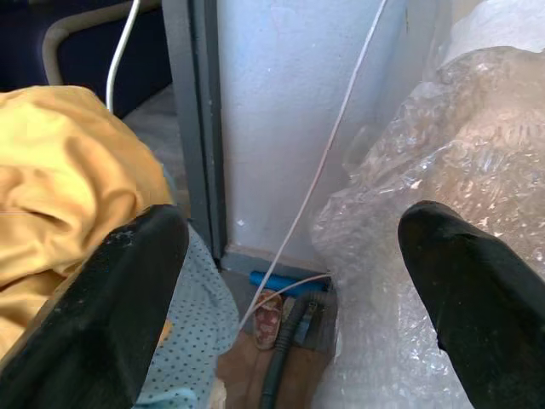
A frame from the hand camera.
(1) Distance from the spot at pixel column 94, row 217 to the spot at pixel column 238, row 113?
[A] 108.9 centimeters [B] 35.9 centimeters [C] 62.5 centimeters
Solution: C
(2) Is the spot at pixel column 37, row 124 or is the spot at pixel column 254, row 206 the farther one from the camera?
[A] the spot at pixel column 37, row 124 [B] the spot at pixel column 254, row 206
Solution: B
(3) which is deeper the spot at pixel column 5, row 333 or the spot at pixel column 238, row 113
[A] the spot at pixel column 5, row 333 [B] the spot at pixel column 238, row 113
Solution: B
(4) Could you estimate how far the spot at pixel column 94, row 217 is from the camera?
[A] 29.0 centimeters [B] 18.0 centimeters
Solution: B
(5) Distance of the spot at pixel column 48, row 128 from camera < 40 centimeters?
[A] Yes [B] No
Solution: A
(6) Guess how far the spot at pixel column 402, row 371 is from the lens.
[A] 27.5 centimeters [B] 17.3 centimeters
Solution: B
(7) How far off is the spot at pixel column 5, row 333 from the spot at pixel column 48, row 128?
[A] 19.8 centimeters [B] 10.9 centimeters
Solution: B
